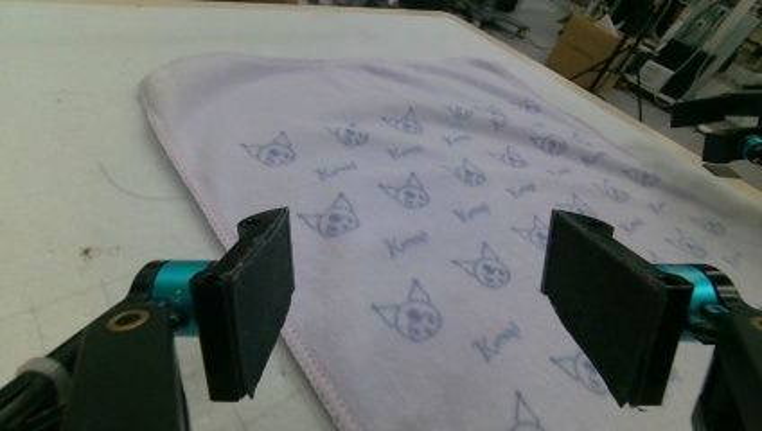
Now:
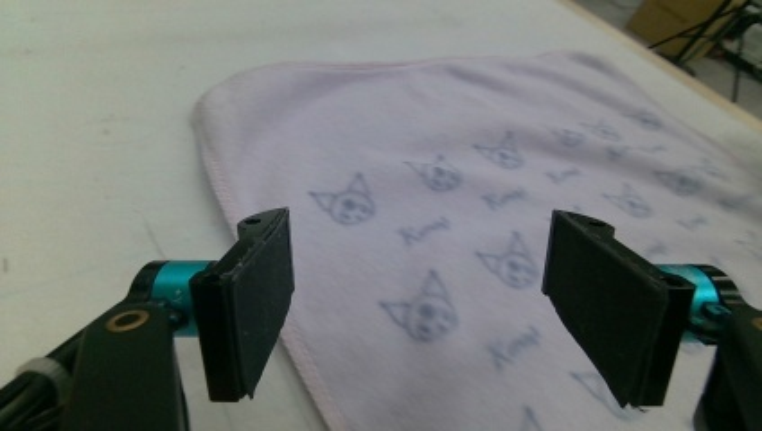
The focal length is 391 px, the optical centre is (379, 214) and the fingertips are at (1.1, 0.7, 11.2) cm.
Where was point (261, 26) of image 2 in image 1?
[198, 29]
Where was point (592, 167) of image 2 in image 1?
[480, 135]
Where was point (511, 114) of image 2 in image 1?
[414, 97]
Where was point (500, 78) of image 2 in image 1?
[407, 73]
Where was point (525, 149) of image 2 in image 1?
[425, 121]
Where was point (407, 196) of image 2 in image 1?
[323, 148]
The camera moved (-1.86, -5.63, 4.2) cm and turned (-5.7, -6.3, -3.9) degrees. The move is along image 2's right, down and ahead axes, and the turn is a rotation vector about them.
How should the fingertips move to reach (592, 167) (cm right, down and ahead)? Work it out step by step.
In image 1: (480, 135)
Lens distortion: small
Corrected for the turn = (480, 135) rotated by (5.7, 6.3, 3.9) degrees = (538, 99)
Parallax in y = 99 − 167 = -68 px
Pixels from centre = 99 − 214 = -115 px
Depth = (focal length × move down − pixels from centre × move ahead) / parallax = (391 × (-5.63) − (-115) × 4.2) / (-68) = (-2201.33 − (-483)) / (-68) = -1718.33 / (-68) = 25.3 cm
Right of the camera = (x − centre x) × depth / focal length = (592 − 379) × 25.3 / 391 = 13.8 cm
Down from the camera = (y − centre y) × depth / focal length = (167 − 214) × 25.3 / 391 = -3.0 cm
From the fingertips = (right, down, depth) − fingertips = (13.8, -3.0, 25.3) − (1.1, 0.7, 11.2) = (12.7, -3.7, 14.1) cm
Between the fingers? no
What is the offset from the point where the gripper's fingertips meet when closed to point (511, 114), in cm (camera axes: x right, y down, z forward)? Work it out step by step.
In image 1: (414, 97)
Lens distortion: small
Corrected for the turn = (414, 97) rotated by (5.7, 6.3, 3.9) degrees = (470, 55)
Parallax in y = 55 − 114 = -59 px
Pixels from centre = 55 − 214 = -159 px
Depth = (focal length × move down − pixels from centre × move ahead) / parallax = (391 × (-5.63) − (-159) × 4.2) / (-59) = (-2201.33 − (-667.8)) / (-59) = -1533.53 / (-59) = 26.0 cm
Right of the camera = (x − centre x) × depth / focal length = (511 − 379) × 26.0 / 391 = 8.8 cm
Down from the camera = (y − centre y) × depth / focal length = (114 − 214) × 26.0 / 391 = -6.6 cm
From the fingertips = (right, down, depth) − fingertips = (8.8, -6.6, 26.0) − (1.1, 0.7, 11.2) = (7.7, -7.3, 14.8) cm
Between the fingers? no
